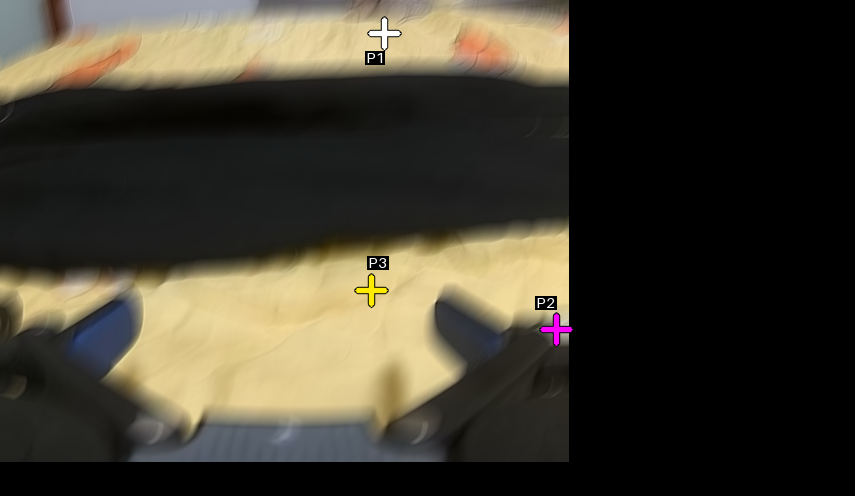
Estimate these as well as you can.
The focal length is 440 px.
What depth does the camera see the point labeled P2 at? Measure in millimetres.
175 mm

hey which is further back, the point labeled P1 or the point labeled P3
the point labeled P1

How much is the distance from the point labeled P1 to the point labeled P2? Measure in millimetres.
575 mm

